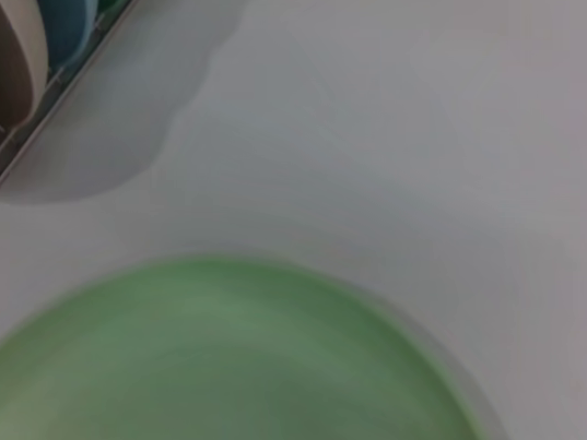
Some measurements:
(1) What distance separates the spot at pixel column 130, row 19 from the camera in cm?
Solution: It's roughly 39.6 cm from the lens.
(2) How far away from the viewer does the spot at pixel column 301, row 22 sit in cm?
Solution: Maybe 39.1 cm.
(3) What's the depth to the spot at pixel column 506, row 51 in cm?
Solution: Maybe 38.1 cm.
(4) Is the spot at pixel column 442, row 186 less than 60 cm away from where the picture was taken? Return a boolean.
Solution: True
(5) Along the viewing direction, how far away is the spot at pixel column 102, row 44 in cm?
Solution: Estimated at 39.1 cm.
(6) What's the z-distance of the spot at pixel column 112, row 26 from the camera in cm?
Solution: Around 39.4 cm.
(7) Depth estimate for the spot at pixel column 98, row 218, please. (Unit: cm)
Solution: Looks like 35.8 cm.
